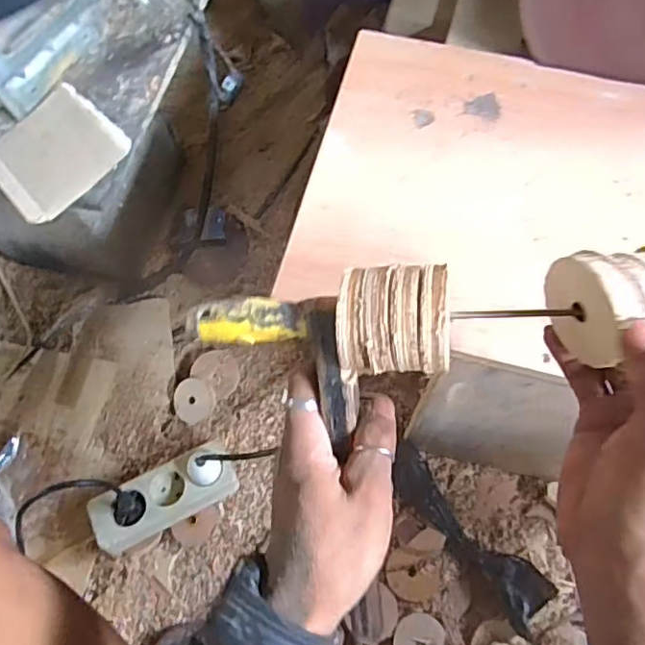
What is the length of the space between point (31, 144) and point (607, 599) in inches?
21.44

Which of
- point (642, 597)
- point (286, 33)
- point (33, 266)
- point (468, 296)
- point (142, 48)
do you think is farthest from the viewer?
point (286, 33)

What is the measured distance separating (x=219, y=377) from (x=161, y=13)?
417mm

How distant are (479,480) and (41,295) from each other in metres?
0.65

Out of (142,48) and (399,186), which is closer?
(399,186)

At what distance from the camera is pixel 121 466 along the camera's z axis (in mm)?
710

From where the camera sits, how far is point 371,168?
465mm

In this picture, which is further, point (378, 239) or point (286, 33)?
point (286, 33)

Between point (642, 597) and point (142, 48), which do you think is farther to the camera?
point (142, 48)

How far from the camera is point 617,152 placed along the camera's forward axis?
0.48m

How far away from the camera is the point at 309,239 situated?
0.44 meters

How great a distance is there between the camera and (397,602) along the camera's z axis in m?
0.62

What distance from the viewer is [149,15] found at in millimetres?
580

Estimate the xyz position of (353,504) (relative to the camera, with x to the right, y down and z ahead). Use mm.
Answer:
(15, 88, 289)

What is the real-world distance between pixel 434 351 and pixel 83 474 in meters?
0.58

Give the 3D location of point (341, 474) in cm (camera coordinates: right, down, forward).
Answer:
(1.0, 7.7, 30.1)

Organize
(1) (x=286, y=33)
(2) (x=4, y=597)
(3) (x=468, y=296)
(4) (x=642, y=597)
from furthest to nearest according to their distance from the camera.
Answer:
(1) (x=286, y=33) > (3) (x=468, y=296) > (2) (x=4, y=597) > (4) (x=642, y=597)

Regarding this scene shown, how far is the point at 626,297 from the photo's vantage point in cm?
24.8

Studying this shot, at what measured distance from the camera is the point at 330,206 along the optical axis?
452mm

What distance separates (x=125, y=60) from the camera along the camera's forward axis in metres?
0.57

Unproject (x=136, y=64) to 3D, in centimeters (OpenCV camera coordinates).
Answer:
(-18.6, -25.8, 56.4)

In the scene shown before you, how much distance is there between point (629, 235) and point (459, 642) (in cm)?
42.4

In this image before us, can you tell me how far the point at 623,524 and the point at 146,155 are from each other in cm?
72.6
